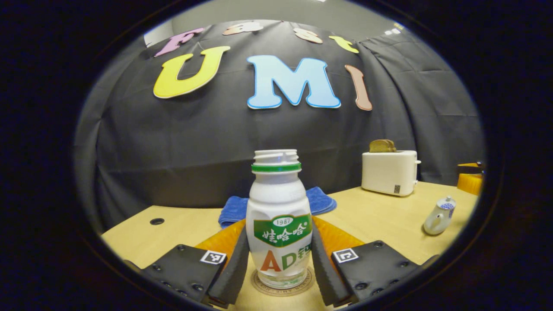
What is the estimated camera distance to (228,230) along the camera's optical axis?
0.318ft

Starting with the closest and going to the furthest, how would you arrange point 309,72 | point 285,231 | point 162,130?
1. point 285,231
2. point 162,130
3. point 309,72

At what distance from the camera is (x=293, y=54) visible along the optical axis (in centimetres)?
48.8

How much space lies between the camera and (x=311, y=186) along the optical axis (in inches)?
19.96

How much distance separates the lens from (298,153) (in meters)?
0.490

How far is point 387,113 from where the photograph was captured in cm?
59.5

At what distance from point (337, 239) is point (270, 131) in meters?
0.429

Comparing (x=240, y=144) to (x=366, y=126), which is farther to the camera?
(x=366, y=126)

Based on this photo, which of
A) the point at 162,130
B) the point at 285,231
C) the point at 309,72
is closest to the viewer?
the point at 285,231

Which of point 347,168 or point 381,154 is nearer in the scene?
point 381,154

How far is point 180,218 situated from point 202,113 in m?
0.416

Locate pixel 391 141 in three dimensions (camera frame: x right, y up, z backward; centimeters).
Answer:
(42.7, 6.9, -38.3)

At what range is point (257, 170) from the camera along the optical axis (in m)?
0.095

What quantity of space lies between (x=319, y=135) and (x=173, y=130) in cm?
55.0

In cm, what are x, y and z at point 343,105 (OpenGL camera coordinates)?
(29.7, 26.6, -52.4)

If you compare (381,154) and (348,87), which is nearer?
(381,154)

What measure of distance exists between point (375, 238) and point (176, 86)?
0.810m

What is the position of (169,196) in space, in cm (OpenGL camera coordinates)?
(-41.9, -17.0, -39.5)

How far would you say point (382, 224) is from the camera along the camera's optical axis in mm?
207

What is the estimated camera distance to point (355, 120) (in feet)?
1.758

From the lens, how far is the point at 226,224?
0.305 meters

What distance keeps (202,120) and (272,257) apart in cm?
48.3

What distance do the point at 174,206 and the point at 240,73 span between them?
0.655 meters
